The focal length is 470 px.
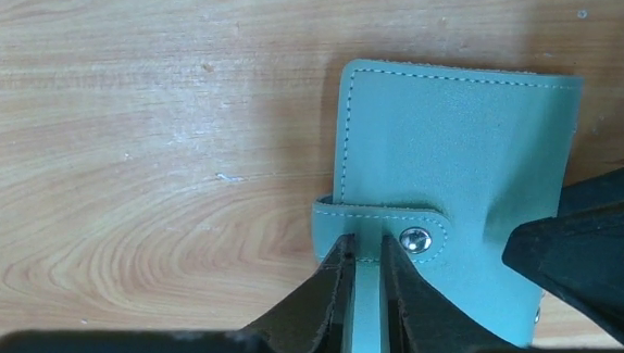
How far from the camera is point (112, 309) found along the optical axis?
0.170m

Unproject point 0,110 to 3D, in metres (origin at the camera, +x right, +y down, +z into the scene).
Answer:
(-0.090, -0.019, 0.149)

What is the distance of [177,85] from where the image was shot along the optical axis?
148 millimetres

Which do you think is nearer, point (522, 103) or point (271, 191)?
point (522, 103)

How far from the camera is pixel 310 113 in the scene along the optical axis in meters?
0.151

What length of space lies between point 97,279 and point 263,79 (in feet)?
0.290

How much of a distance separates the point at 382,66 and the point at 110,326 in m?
0.129

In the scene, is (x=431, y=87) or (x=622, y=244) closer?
(x=622, y=244)

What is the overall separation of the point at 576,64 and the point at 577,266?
7.0cm

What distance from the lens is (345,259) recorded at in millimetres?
119

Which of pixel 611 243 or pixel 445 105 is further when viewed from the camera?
pixel 445 105

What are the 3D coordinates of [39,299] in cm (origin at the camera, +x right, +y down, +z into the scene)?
(-9.1, 4.2, 16.8)

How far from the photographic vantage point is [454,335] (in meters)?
0.072

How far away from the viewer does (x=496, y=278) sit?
15.4cm

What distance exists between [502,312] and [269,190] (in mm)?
92

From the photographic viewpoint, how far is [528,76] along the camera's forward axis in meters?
0.136

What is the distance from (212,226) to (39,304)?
0.065m

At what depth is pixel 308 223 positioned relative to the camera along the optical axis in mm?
163

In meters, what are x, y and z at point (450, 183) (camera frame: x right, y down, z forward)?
(0.044, 0.002, 0.145)

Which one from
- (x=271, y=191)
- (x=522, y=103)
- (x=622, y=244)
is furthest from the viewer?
(x=271, y=191)

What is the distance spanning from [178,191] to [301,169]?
0.040 metres

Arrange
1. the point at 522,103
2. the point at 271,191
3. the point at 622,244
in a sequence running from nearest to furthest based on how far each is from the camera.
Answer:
the point at 622,244
the point at 522,103
the point at 271,191

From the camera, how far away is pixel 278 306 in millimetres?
90
